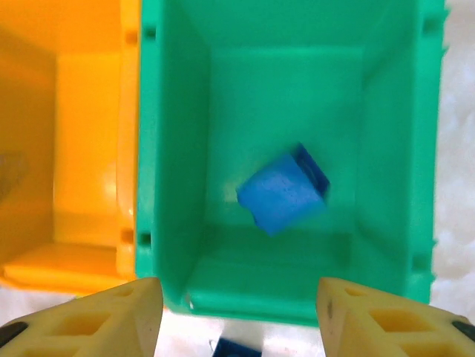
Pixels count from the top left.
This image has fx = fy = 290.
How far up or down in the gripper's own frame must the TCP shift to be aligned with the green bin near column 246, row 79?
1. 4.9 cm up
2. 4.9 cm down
1.
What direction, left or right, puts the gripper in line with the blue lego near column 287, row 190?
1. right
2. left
1.
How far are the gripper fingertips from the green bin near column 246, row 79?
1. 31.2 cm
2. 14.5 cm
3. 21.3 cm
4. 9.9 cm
2.
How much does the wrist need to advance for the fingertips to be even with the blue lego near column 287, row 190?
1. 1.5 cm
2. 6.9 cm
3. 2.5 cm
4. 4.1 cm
2.
